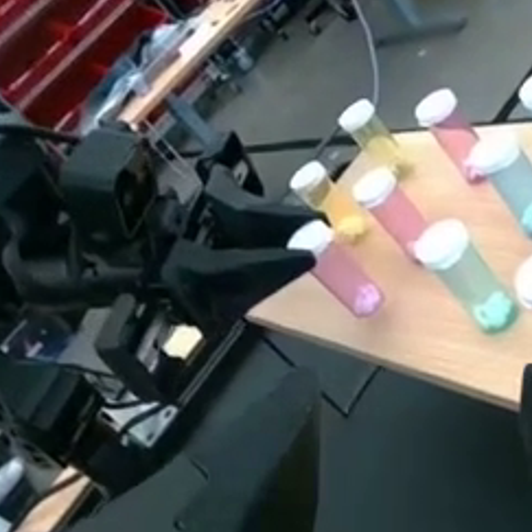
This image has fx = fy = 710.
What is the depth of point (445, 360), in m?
0.375
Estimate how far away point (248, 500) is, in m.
0.064
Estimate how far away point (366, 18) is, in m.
3.996
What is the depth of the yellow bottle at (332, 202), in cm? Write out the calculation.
Actual size ≈ 6.7 cm
Edges: (299, 169), (364, 234)
Size in the image = √((364 − 299)² + (234 − 169)²) = 92 px
Distance = focal length × actual size / size in the image = 710 × 6.7 / 92 = 51.7 cm
